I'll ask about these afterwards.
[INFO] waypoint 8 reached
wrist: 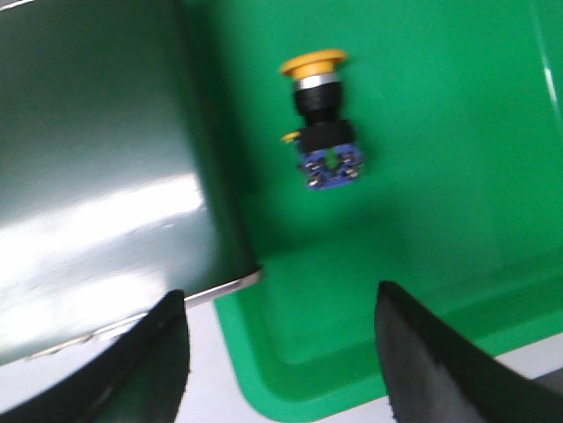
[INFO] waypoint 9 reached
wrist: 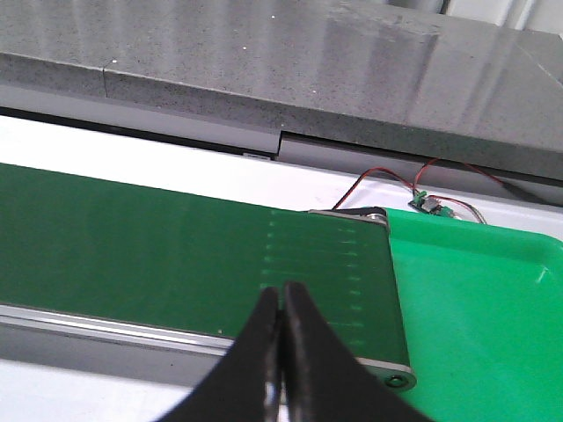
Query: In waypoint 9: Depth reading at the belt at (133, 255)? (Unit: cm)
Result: 34.1
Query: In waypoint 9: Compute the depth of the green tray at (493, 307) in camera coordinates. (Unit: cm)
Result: 43.7
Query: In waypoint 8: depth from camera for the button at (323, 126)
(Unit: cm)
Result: 24.6
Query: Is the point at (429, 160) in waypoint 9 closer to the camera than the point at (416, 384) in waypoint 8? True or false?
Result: false
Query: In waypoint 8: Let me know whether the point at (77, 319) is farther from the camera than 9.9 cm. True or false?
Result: true
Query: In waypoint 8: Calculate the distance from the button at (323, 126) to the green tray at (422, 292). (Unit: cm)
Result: 12.6
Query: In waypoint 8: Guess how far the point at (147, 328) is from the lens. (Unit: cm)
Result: 9.0
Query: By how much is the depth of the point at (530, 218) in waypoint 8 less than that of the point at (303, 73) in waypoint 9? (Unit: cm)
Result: 32.7
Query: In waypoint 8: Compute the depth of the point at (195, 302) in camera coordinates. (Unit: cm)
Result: 20.5
